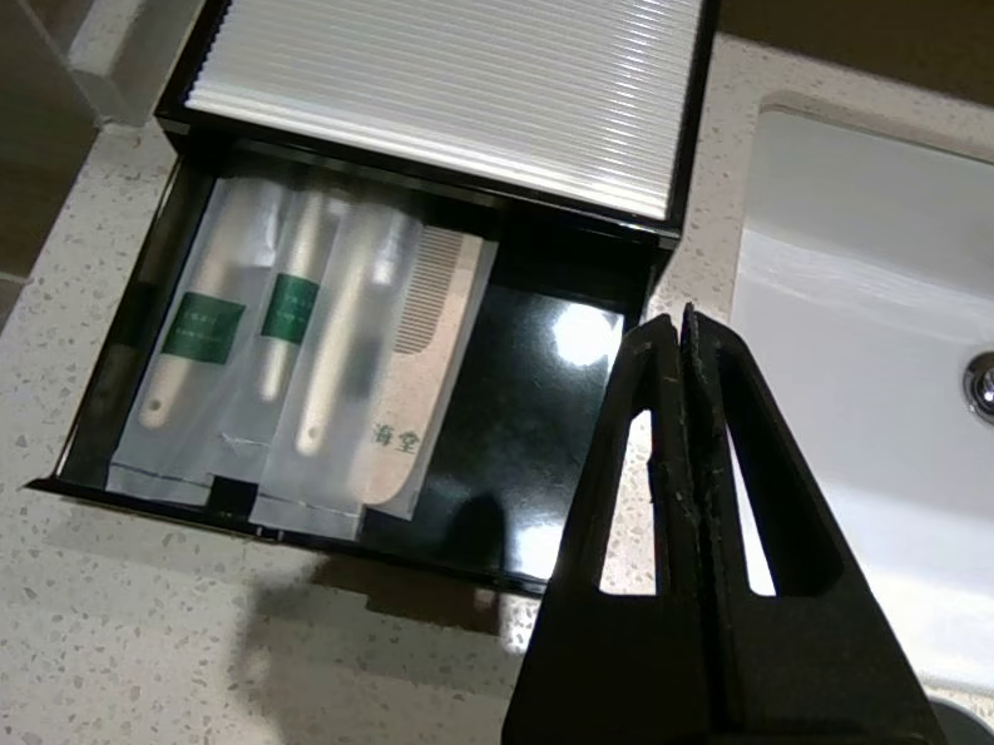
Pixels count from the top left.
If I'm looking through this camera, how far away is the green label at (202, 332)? 34 cm.
